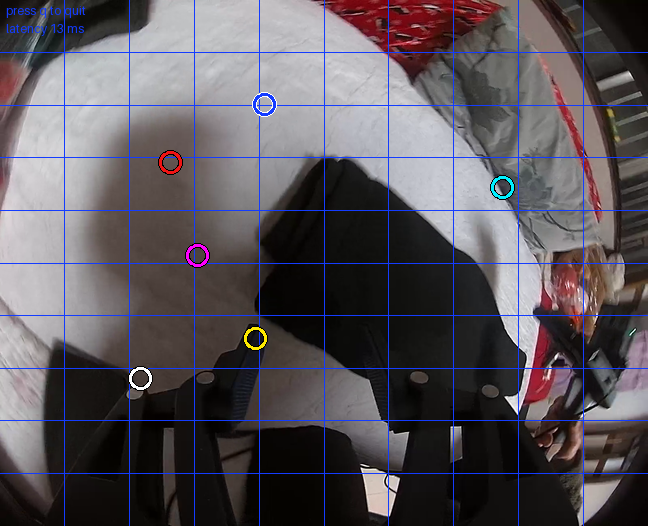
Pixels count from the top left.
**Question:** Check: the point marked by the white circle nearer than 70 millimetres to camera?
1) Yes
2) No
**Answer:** 2) No

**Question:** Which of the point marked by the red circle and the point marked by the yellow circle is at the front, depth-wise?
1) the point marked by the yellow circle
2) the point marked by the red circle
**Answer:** 1) the point marked by the yellow circle

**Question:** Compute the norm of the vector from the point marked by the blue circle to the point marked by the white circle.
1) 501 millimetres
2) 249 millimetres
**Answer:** 2) 249 millimetres

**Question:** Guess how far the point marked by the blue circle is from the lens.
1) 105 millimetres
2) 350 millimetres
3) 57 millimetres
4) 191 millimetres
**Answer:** 4) 191 millimetres

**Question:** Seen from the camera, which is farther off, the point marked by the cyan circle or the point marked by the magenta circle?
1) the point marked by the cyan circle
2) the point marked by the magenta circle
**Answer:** 1) the point marked by the cyan circle

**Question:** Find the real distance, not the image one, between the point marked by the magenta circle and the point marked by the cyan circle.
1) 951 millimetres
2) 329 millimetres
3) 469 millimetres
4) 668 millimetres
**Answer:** 4) 668 millimetres

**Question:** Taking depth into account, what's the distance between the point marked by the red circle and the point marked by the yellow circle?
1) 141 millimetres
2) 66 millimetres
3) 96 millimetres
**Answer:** 1) 141 millimetres

